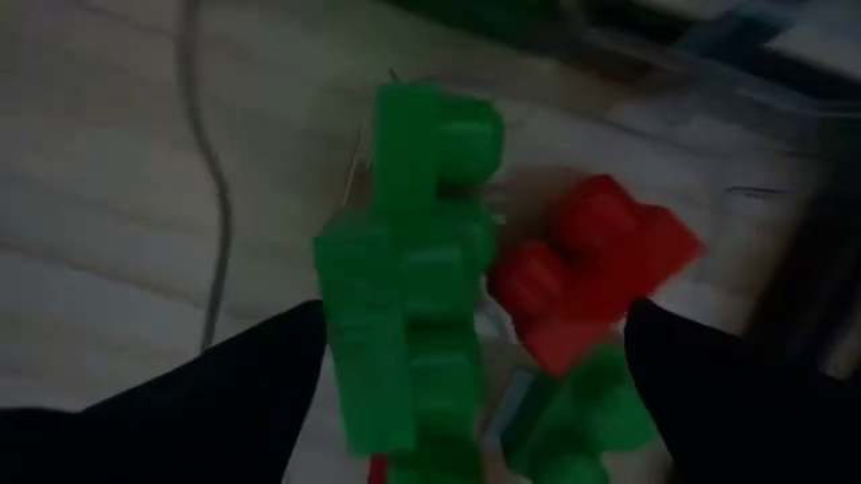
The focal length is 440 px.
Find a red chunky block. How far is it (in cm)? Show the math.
Position in the image: (567, 289)
Endpoints: (515, 328), (654, 206)
Size in the image = √((654 − 515)² + (328 − 206)²) = 185 px
Actual size ≈ 5.8 cm
Distance = focal length × actual size ÷ size in the image = 440 × 5.8 ÷ 185 = 13.8 cm
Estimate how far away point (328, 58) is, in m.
0.152
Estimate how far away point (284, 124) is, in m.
0.158
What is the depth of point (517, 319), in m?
0.142
